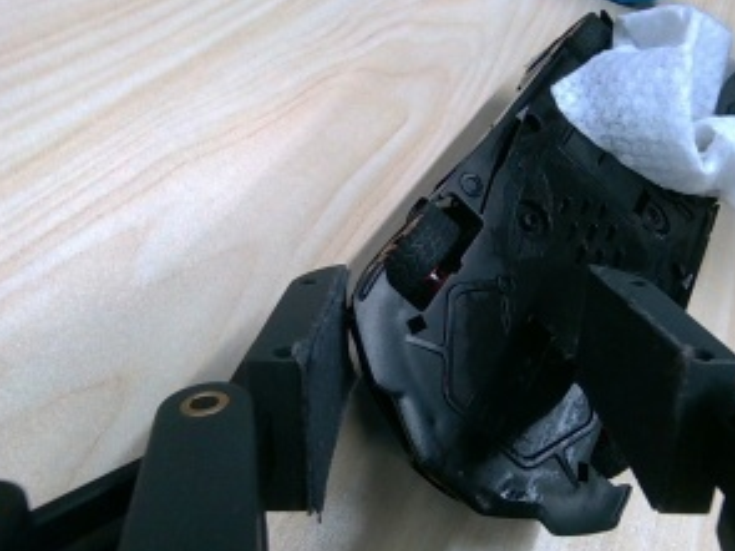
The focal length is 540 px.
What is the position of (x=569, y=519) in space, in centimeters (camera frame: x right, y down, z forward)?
(3.3, 4.0, 8.5)

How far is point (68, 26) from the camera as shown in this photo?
15.8 cm

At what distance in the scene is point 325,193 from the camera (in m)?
0.15

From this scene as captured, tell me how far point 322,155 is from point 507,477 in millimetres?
104

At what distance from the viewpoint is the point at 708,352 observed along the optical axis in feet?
0.21

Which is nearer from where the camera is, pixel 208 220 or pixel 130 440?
pixel 130 440

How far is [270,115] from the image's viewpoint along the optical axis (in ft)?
0.52

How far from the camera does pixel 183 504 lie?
0.170 ft

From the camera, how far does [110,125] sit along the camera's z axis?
144mm

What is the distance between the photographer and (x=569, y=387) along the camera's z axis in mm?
92

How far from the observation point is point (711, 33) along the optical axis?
0.13 meters

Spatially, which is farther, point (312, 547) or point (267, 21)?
point (267, 21)

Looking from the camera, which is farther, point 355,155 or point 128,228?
point 355,155

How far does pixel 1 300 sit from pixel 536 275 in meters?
0.11

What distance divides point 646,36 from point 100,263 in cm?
14.5

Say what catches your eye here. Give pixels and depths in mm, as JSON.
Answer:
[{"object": "black toy car", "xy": [514, 282], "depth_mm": 96}]

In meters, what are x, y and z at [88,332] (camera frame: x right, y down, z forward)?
(-0.057, 0.012, 0.116)
